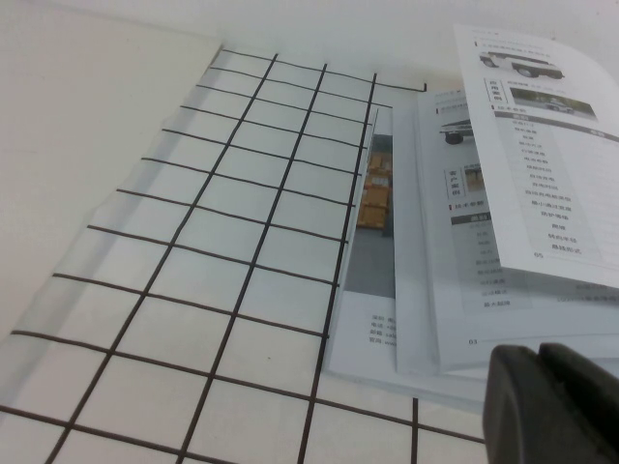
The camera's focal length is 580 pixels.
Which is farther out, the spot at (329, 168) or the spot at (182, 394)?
spot at (329, 168)
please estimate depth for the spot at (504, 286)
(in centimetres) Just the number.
28.8
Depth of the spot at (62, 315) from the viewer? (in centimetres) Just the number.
26.4
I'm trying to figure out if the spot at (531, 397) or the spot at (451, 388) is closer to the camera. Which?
spot at (531, 397)
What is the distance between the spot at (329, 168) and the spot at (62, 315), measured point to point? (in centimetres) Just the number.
19.5
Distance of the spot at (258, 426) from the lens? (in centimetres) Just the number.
23.5
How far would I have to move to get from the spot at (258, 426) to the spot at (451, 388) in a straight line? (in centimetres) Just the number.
8.8
